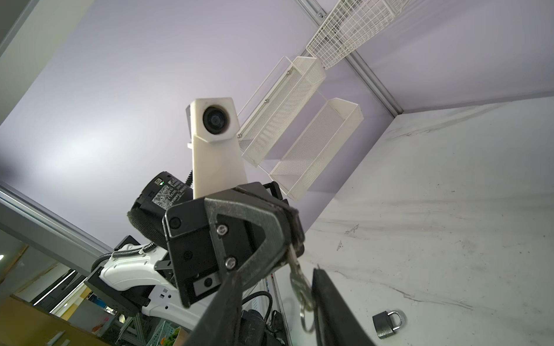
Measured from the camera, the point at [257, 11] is 61.4 cm away.
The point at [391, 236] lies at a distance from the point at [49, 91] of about 99.5 cm.
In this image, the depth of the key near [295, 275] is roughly 9.2 cm.
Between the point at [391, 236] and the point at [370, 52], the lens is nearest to the point at [391, 236].
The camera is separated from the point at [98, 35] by 55.4 cm.
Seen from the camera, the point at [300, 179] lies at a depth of 57.9 cm.
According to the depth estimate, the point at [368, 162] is 68.6 cm from the camera.
